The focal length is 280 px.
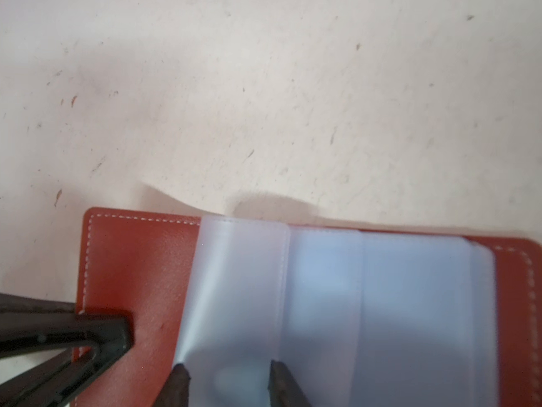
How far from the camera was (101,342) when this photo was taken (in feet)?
0.332

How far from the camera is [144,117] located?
15.0 centimetres

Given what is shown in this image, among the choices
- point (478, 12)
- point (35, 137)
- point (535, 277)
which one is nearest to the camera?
point (535, 277)

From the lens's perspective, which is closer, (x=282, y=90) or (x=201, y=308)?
(x=201, y=308)

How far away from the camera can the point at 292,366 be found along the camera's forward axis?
0.096m

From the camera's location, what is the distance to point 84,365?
0.098 meters

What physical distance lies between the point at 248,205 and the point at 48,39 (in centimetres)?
22.1

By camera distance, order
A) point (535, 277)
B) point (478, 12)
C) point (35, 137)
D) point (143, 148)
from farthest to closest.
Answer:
point (35, 137) → point (143, 148) → point (478, 12) → point (535, 277)

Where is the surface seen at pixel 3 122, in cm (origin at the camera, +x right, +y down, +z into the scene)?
(-21.4, -6.1, 19.7)

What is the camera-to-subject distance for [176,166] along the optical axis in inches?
5.32

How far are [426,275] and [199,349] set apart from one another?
8.2 centimetres

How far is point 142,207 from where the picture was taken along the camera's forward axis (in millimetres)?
135

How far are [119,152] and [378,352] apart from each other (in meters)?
0.150

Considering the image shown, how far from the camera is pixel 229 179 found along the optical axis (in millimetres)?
125

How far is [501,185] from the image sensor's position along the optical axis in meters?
0.099

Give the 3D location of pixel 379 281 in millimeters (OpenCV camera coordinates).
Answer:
(34, 24, 97)

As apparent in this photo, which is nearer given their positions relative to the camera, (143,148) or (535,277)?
(535,277)

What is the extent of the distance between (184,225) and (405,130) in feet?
0.298

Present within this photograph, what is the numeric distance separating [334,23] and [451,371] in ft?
0.417

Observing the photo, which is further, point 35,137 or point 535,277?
point 35,137

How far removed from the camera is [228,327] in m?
0.102

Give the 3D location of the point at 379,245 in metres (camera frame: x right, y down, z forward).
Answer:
(0.035, 0.013, 0.099)

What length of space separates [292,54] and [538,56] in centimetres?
8.1
